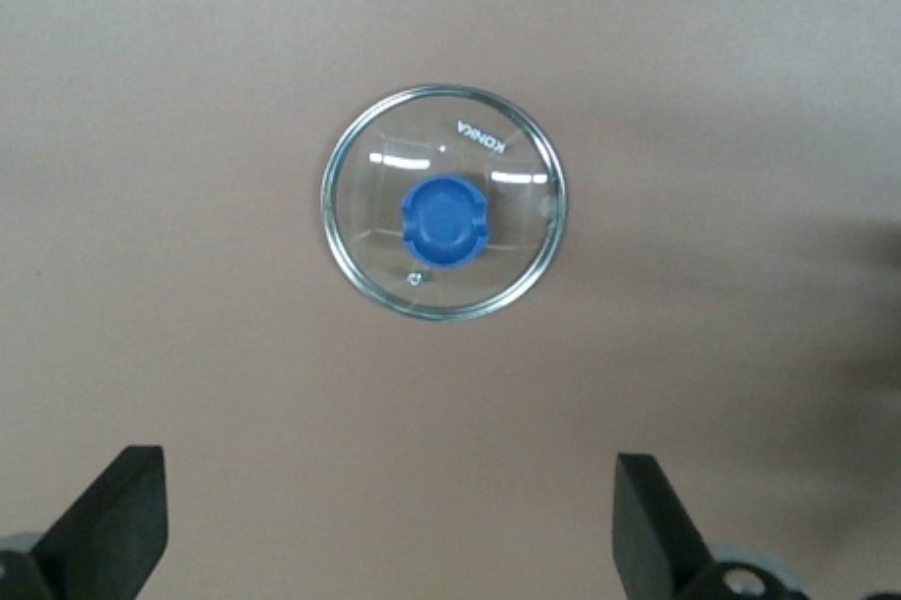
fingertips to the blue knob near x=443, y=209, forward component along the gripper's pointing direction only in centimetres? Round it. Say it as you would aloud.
Thirty-four centimetres
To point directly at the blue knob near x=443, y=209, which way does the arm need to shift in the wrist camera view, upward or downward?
Up
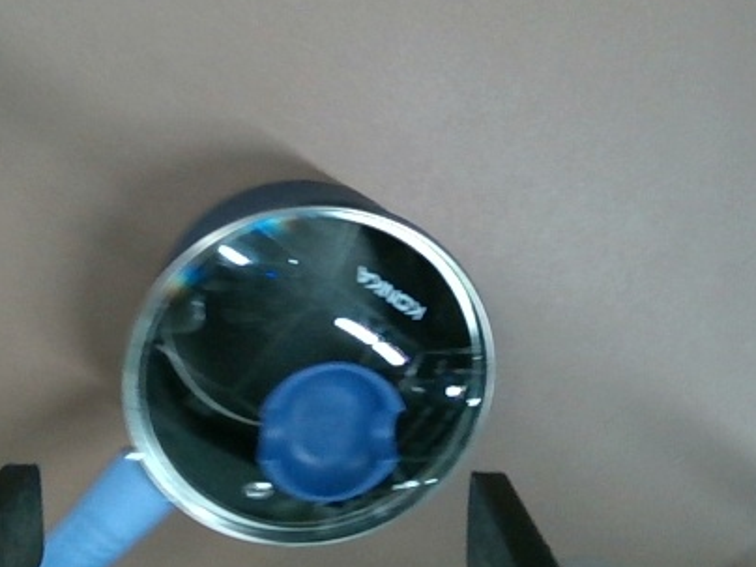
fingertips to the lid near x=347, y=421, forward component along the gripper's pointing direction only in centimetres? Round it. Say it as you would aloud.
Thirteen centimetres
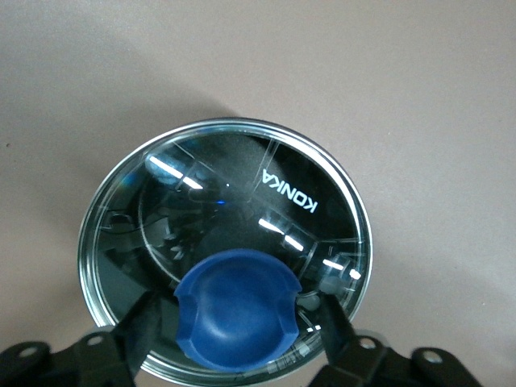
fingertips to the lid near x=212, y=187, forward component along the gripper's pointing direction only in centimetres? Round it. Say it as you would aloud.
Six centimetres
